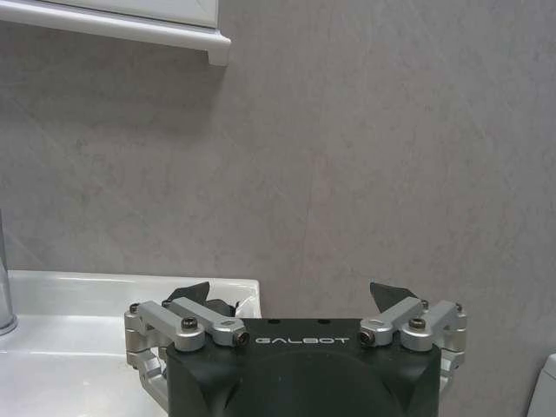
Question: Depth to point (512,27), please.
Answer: about 23.1 in

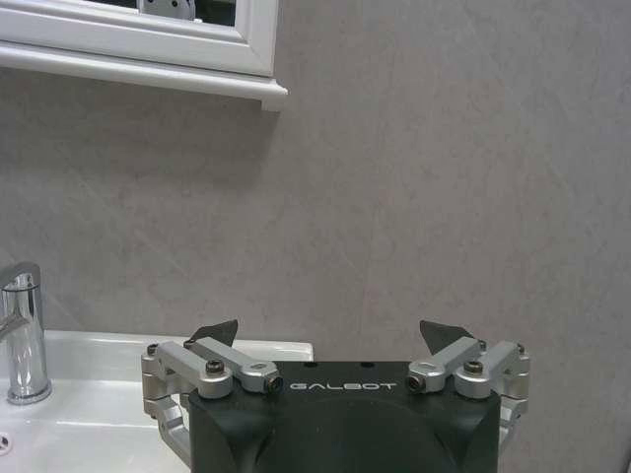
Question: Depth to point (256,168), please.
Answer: about 22.7 in

